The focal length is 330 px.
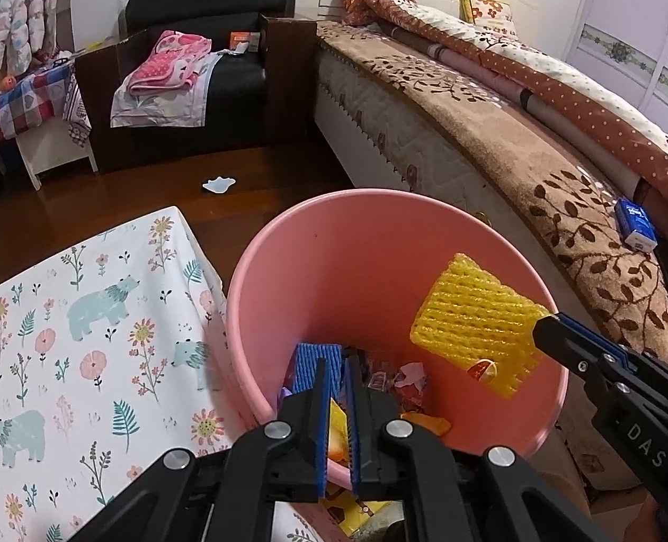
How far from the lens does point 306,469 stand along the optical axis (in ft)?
0.220

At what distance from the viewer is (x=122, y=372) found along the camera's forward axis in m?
0.172

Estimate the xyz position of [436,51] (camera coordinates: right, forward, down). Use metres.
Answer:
(0.314, 0.819, -0.695)

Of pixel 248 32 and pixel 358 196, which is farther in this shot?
pixel 248 32

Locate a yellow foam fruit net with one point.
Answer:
(475, 318)

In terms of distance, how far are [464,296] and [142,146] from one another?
52.33 inches

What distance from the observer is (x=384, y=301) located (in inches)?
12.99

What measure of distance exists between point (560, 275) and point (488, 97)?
47.3 centimetres

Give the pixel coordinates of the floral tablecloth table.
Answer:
(52, 350)

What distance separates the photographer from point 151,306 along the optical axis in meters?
0.202

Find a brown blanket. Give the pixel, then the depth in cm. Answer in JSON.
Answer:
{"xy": [528, 154], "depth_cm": 42.4}

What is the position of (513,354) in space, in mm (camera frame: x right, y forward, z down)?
(97, 153, 44)

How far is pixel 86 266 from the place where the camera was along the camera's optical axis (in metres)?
0.211

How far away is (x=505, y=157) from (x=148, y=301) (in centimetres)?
48.1

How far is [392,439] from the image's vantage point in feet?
0.235

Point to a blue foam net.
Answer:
[309,362]

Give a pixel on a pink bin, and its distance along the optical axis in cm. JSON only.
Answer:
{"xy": [396, 223], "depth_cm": 27.3}

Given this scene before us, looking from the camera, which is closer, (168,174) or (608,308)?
(608,308)

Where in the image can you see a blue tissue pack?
[634,223]

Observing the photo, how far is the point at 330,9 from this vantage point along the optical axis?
1.300 m

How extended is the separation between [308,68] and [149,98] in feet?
1.945

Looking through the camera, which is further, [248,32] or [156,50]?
[248,32]

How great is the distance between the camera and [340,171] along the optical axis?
120.2cm
